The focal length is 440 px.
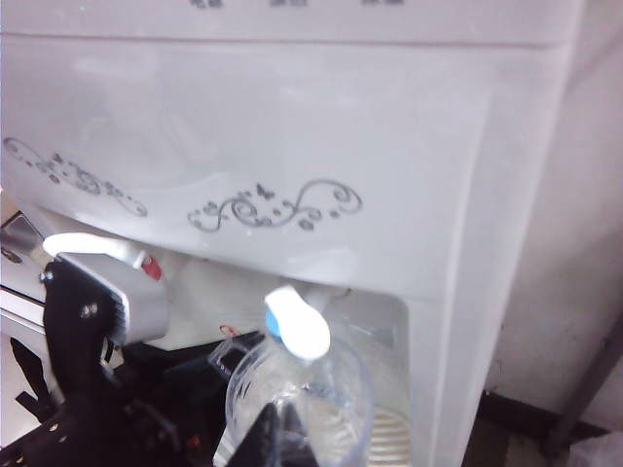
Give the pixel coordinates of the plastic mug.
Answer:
(301, 401)

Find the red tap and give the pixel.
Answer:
[96, 251]

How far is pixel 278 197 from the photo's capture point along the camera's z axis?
6.38 inches

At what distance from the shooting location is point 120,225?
0.225 metres

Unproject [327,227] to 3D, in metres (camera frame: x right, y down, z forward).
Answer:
(0.004, -0.002, 0.164)

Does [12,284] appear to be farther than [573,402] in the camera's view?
No

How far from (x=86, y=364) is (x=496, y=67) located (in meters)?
0.200

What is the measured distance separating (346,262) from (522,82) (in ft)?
0.302

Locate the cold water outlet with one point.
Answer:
(297, 322)

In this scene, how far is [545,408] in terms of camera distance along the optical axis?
78.3 cm

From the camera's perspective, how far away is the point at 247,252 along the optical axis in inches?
7.70

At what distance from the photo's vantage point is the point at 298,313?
0.649ft

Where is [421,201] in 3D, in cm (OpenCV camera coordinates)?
(3.3, -1.0, 13.9)

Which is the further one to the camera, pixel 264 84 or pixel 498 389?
pixel 498 389

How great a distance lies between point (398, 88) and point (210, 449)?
0.660ft

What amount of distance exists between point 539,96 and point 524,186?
2.8 cm

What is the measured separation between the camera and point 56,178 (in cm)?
22.1

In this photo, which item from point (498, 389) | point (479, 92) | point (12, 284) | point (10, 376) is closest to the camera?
point (479, 92)

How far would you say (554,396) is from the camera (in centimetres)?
74.5

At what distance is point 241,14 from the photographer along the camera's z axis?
0.382 ft
